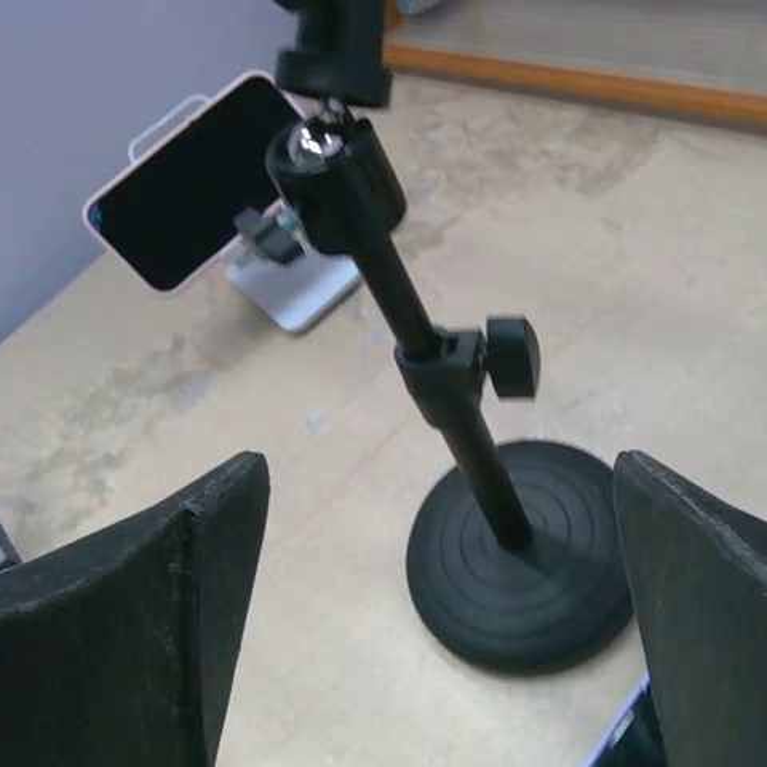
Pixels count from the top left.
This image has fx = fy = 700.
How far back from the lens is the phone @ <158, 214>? 43 cm.
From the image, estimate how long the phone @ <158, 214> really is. 15 cm.
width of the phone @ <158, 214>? 6 cm.
